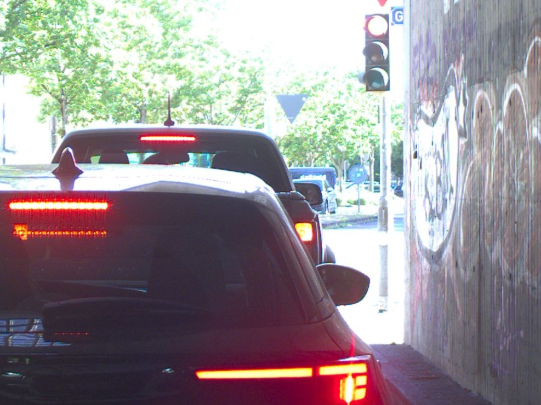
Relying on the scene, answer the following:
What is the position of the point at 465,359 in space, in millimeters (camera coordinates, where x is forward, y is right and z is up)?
(13210, 1370, -1097)

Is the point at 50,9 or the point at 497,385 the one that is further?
the point at 50,9

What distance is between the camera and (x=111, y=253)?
4758 mm

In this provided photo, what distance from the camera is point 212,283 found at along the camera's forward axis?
4.65 meters

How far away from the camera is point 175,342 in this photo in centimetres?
436

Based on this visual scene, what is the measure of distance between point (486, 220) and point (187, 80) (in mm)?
66132

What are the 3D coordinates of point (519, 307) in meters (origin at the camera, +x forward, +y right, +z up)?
(11.00, 1.45, -0.61)

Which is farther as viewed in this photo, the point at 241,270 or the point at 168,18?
the point at 168,18

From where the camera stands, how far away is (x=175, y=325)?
14.5 feet

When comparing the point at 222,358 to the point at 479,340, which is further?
the point at 479,340

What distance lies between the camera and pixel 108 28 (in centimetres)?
5786

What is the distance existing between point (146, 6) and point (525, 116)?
5693 cm

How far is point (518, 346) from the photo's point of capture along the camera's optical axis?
11100 millimetres

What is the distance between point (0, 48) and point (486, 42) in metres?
47.2

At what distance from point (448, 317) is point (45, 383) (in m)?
10.1

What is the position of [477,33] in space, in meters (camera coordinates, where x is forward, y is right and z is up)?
(12.82, 1.41, 1.15)

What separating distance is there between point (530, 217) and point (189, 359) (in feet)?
21.7

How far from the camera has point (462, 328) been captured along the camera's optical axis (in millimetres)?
13436

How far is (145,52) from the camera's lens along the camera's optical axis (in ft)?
214

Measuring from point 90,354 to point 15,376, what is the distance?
0.18 m

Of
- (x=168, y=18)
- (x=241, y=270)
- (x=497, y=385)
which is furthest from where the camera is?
(x=168, y=18)

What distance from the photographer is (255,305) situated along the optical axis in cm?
460

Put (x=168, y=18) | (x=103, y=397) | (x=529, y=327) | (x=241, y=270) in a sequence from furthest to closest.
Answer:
(x=168, y=18) → (x=529, y=327) → (x=241, y=270) → (x=103, y=397)
